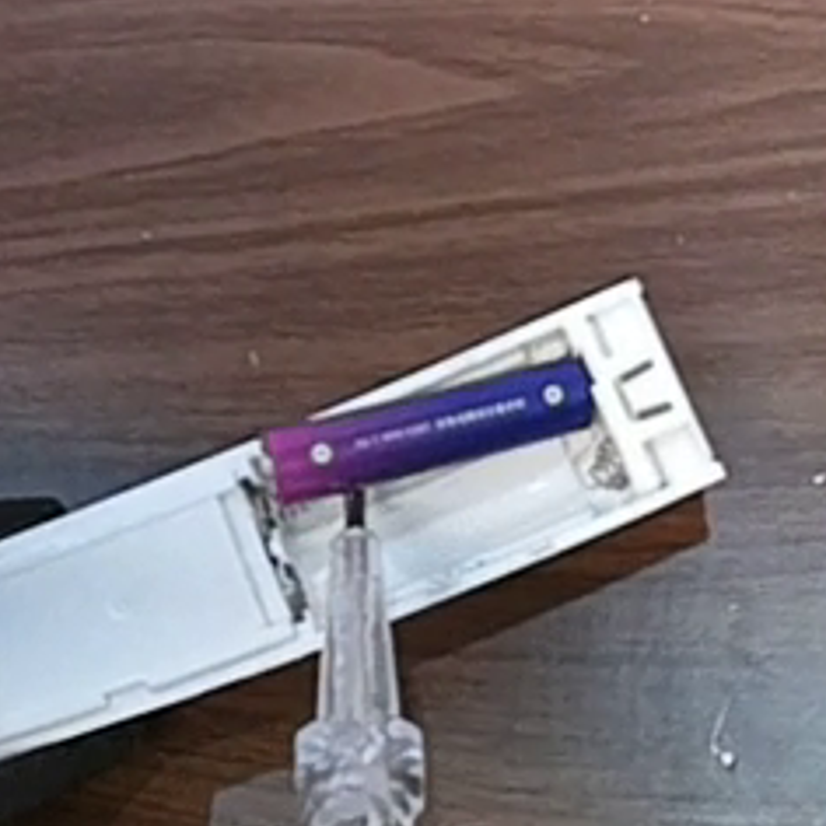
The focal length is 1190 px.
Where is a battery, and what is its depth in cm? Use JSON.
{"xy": [432, 435], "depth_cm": 14.6}
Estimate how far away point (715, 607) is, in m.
0.156
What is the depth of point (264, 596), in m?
0.147
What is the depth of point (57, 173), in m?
0.233
